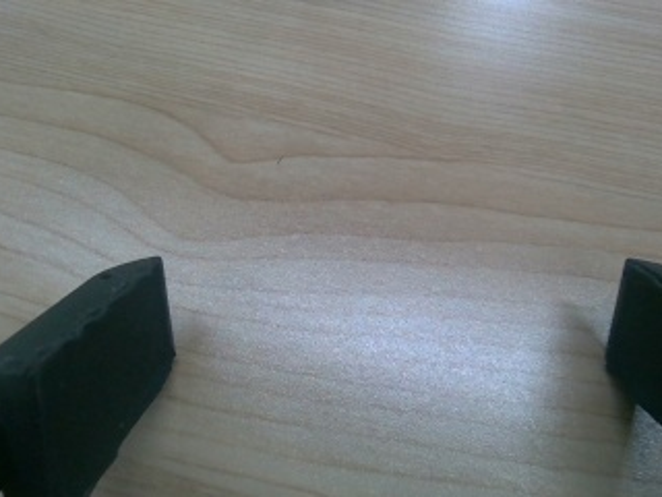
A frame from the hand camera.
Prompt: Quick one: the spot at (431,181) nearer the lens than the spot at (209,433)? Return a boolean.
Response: False

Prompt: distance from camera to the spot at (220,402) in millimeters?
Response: 98mm.

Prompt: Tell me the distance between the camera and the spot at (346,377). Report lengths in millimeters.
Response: 99mm.

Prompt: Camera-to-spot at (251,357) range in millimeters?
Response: 102mm.

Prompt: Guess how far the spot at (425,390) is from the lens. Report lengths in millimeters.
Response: 98mm.

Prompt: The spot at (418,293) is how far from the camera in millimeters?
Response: 107mm.

